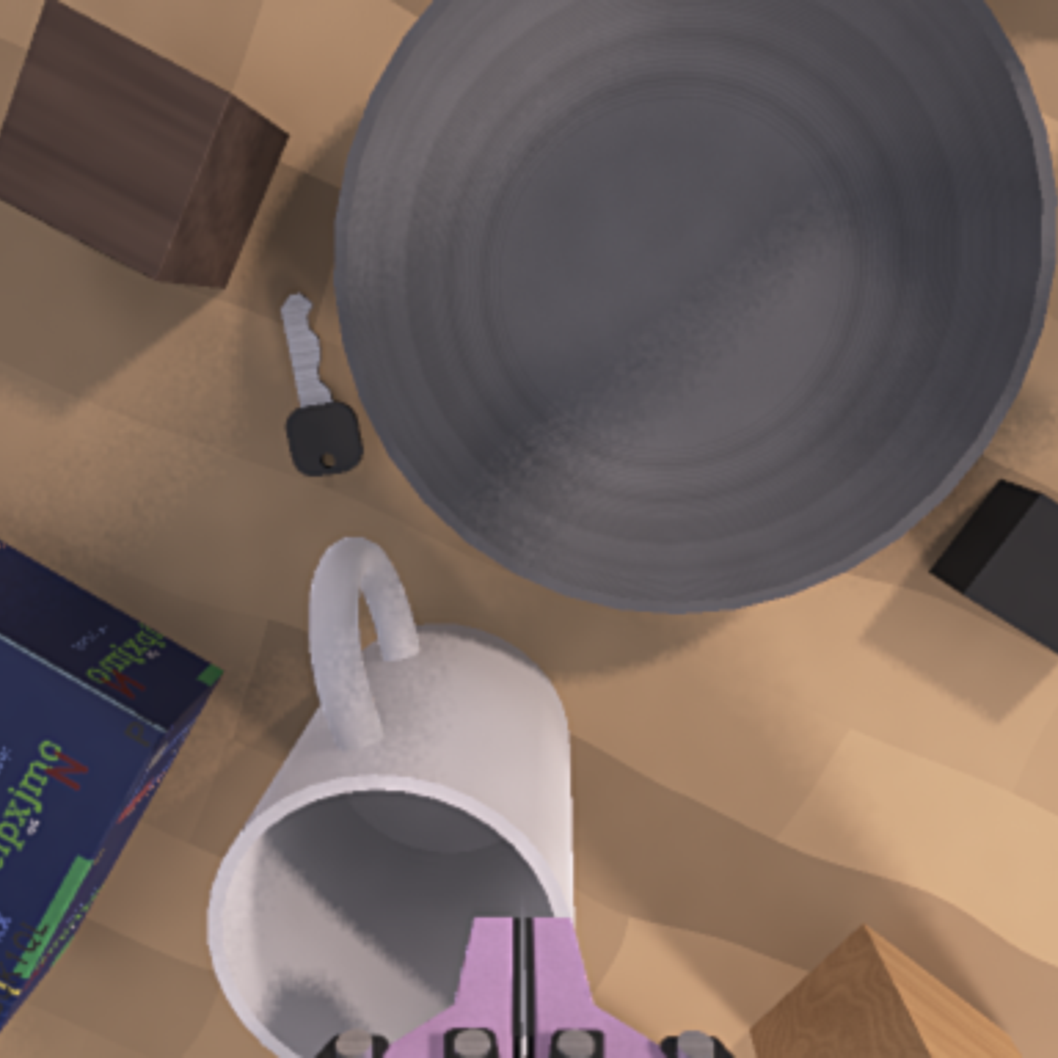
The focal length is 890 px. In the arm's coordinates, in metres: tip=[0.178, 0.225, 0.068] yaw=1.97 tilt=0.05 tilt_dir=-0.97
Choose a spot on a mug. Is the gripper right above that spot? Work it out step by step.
Mug: at (392, 863)
Spot straight below the gripper: (538, 691)
Error right in the picture ≈ -0.042 m
Error up in the picture ≈ -0.048 m
Picture right, in the arm's axes = (cos(yaw), sin(yaw)) = (cos(1.97), sin(1.97)) = (-0.389, 0.921)
Picture up, in the arm's axes = (-sin(yaw), cos(yaw)) = (-0.921, -0.389)
Move = error right × picture right + error up × picture up = -0.042 × (-0.389, 0.921) + (-0.048) × (-0.921, -0.389) = (0.061, -0.020) m
Goal = tip + move = (0.178, 0.225) + (0.061, -0.020) = (0.239, 0.205) m
Distance to move = √(0.061² + (-0.020)²) = 0.064 m
Lined up (within 0.02 m)? 0.064 ≥ 0.02, so no
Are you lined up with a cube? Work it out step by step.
Cube: at (133, 152)
Spot straight below the gripper: (538, 691)
Error right in the picture ≈ -0.085 m
Error up in the picture ≈ 0.136 m
Picture right, in the arm's axes = (cos(yaw), sin(yaw)) = (cos(1.97), sin(1.97)) = (-0.389, 0.921)
Picture up, in the arm's axes = (-sin(yaw), cos(yaw)) = (-0.921, -0.389)
Move = error right × picture right + error up × picture up = -0.085 × (-0.389, 0.921) + 0.136 × (-0.921, -0.389) = (-0.092, -0.131) m
Goal = tip + move = (0.178, 0.225) + (-0.092, -0.131) = (0.086, 0.094) m
Distance to move = √((-0.092)² + (-0.131)²) = 0.160 m
Lined up (within 0.02 m)? 0.160 ≥ 0.02, so no
